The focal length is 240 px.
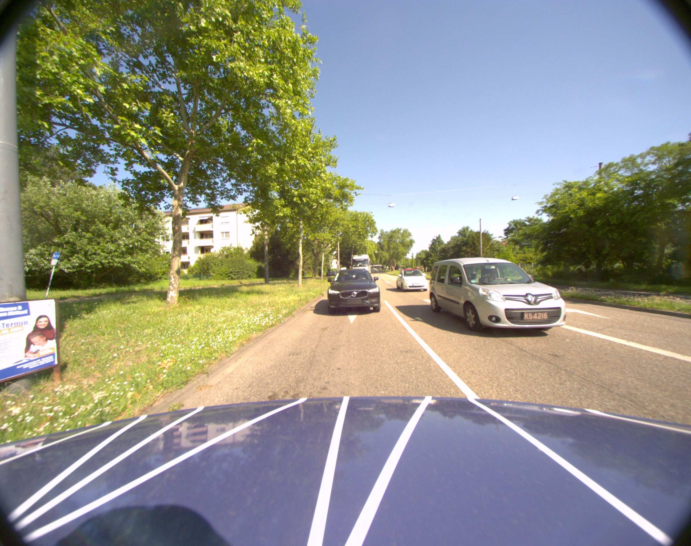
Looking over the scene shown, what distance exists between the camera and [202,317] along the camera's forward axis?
8189 mm

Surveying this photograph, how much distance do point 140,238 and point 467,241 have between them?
56468mm

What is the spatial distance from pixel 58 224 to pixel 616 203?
40829 millimetres

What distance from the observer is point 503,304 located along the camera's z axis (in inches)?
210

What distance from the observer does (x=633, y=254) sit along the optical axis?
17.8m

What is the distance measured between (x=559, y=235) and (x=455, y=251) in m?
37.2

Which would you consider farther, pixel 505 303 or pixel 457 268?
pixel 457 268

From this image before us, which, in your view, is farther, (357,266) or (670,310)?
(357,266)

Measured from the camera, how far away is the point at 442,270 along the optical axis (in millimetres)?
7518

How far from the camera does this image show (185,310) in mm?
9102

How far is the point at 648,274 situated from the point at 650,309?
15513 millimetres

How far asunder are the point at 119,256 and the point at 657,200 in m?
37.7

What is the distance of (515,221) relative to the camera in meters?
57.0

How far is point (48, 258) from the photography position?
16.6 metres

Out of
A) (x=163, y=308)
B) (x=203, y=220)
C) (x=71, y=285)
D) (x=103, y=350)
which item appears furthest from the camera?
(x=203, y=220)

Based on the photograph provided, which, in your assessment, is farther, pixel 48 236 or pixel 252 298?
pixel 48 236

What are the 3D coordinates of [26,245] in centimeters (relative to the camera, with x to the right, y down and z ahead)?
(-2329, -218, 1763)

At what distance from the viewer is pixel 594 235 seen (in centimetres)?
1783

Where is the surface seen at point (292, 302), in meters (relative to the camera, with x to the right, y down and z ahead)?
(-2.49, 1.24, 11.06)

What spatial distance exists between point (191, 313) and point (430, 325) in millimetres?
8293

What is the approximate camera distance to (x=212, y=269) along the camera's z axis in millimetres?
32240

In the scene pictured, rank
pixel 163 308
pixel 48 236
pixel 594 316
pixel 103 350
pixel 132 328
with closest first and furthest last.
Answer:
pixel 103 350 < pixel 132 328 < pixel 594 316 < pixel 163 308 < pixel 48 236

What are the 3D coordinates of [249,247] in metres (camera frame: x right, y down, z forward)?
(-18.30, -5.33, 45.85)
